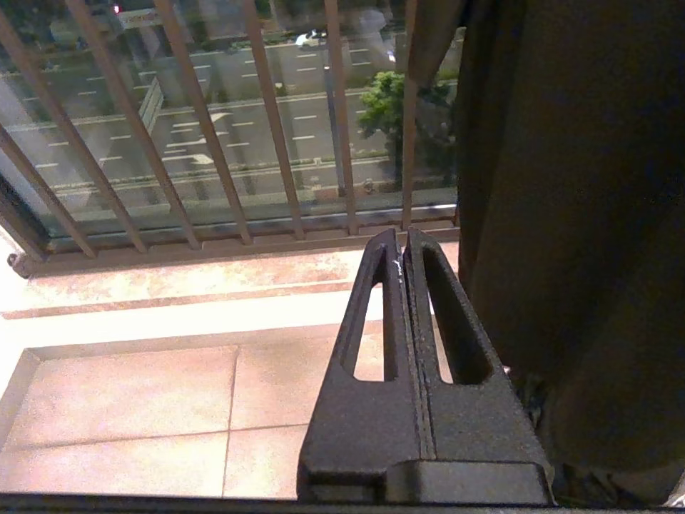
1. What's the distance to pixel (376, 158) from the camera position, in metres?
roughly 1.007 metres
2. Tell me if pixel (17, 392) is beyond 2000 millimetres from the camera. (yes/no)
no
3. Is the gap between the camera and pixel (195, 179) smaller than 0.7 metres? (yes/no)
no
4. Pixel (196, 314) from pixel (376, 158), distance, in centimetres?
roughly 61.6 centimetres
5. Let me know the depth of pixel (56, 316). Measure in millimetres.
roughly 1124 millimetres
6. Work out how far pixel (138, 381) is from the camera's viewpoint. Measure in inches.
roughly 49.6 inches
